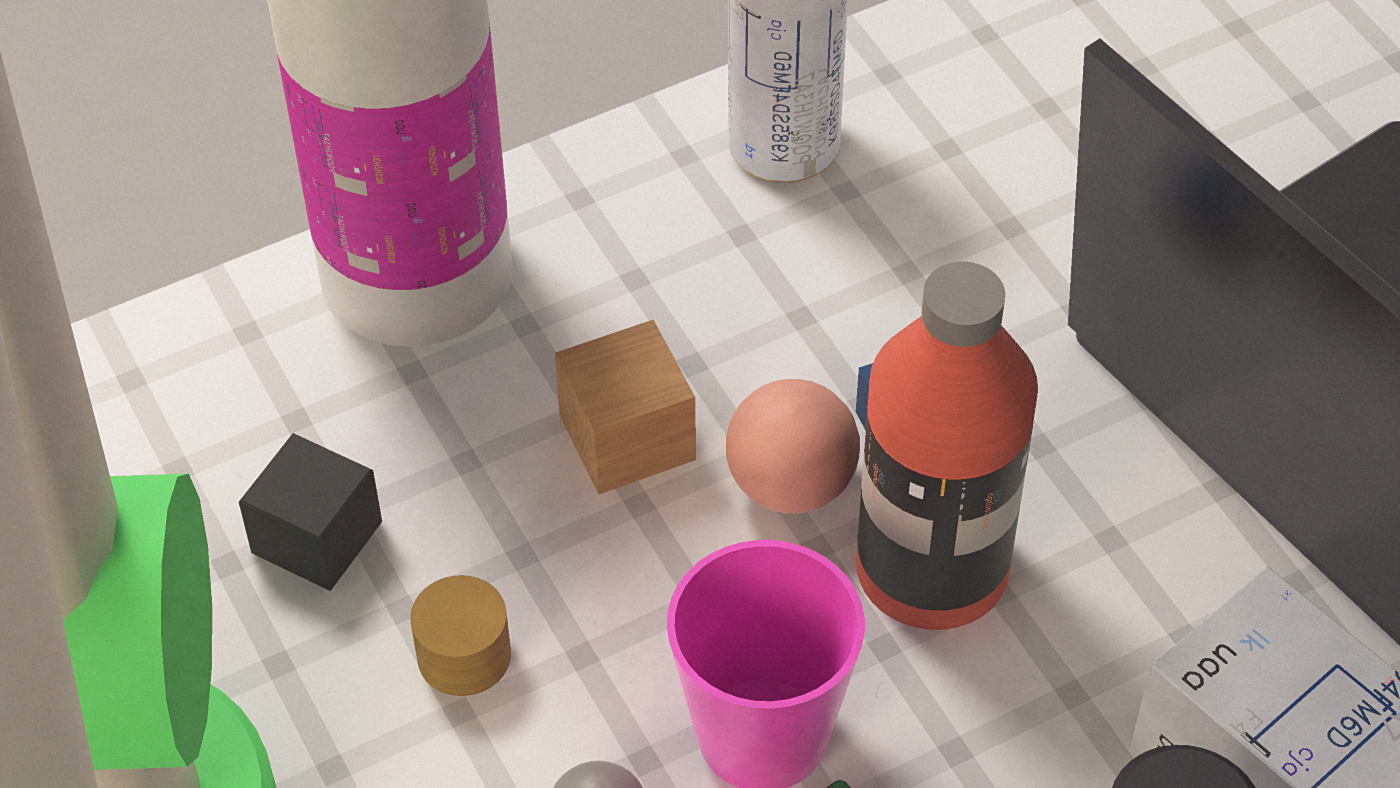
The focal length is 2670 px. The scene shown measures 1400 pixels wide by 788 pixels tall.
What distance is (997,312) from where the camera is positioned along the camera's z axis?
97.3 centimetres

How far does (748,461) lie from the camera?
3.627 ft

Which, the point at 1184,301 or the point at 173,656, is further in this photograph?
the point at 1184,301

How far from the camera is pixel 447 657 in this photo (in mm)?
1063

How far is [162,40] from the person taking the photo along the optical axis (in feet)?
8.47

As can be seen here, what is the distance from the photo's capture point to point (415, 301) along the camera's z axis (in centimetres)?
116.9

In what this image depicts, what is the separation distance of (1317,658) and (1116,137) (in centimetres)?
21.7

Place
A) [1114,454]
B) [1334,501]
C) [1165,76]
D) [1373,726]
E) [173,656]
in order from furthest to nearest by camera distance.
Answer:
[1165,76], [1114,454], [1334,501], [1373,726], [173,656]

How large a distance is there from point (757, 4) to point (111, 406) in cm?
33.4

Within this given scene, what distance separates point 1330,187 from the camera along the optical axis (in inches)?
48.53

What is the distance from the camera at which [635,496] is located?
114.5 cm

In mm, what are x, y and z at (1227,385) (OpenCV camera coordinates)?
(216, -3, 1093)

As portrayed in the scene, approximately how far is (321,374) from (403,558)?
107mm

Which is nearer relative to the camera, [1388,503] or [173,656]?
[173,656]

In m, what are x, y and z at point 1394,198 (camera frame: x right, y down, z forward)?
(0.319, -0.090, 1.229)

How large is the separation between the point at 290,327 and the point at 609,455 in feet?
0.57

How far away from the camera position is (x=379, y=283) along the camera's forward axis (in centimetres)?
116.0
